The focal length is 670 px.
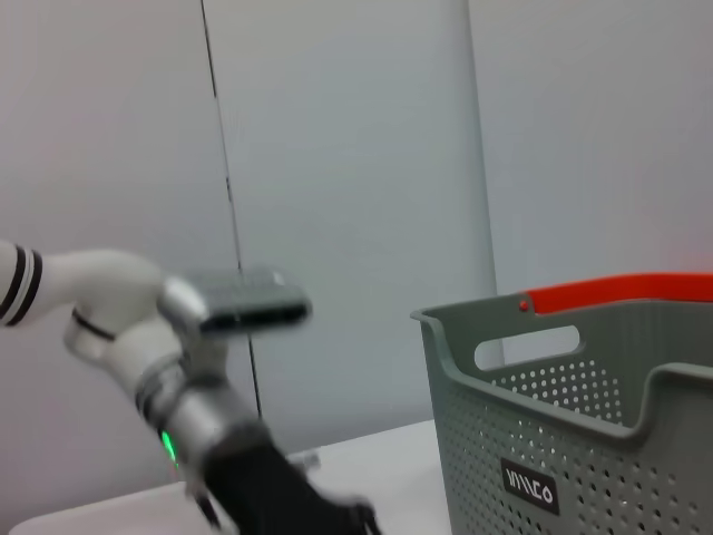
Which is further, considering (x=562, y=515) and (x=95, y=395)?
(x=95, y=395)

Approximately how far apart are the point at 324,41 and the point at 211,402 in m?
0.547

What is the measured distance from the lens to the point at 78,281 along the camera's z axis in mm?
530

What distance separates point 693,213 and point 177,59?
0.599 m

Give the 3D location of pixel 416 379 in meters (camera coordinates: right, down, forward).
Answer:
(0.075, 0.156, 0.956)

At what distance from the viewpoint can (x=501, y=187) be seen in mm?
905

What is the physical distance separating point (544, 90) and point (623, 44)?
12.8cm

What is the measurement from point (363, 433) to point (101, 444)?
338 mm

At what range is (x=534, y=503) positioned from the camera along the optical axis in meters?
0.408

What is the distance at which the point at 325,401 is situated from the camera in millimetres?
922

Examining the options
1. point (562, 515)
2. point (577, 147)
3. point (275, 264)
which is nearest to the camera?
point (562, 515)

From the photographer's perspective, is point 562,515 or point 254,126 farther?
point 254,126

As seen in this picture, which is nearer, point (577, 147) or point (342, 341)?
point (577, 147)

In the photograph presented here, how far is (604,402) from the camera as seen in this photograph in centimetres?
63.3

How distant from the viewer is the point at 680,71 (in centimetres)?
62.0

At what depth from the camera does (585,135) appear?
0.749m

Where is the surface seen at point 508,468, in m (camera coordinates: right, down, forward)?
(0.092, 0.126, 0.431)

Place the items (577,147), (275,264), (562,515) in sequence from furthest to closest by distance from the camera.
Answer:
(275,264), (577,147), (562,515)

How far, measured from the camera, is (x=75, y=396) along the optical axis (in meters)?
0.814

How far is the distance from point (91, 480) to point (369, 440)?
13.40 inches

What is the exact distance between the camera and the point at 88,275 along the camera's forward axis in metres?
0.533

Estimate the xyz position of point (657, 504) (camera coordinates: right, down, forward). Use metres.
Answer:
(0.136, 0.108, 0.315)

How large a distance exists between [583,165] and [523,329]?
24.3cm
